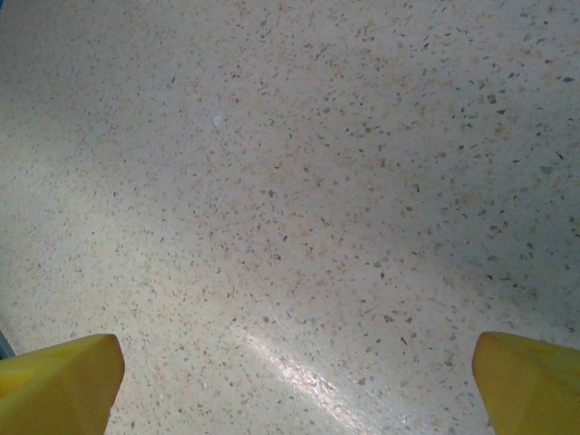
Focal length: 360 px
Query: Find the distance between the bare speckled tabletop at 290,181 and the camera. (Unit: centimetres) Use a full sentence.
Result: Relative to the camera, the bare speckled tabletop at 290,181 sits at a depth of 20.9 centimeters.
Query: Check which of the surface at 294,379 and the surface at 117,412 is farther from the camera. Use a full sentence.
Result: Measured from the camera, the farther of the surface at 294,379 and the surface at 117,412 is the surface at 117,412.
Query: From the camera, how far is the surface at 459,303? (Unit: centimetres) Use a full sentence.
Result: In this image, the depth of the surface at 459,303 is roughly 15.7 centimeters.
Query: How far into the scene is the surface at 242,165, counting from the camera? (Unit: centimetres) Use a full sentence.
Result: The depth at the surface at 242,165 is 22.9 centimeters.
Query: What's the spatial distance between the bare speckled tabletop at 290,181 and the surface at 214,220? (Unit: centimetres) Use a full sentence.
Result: A string stretched from the bare speckled tabletop at 290,181 to the surface at 214,220 would measure 6.1 centimeters.
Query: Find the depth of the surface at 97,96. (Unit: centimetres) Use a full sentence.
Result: In this image, the depth of the surface at 97,96 is roughly 32.4 centimeters.
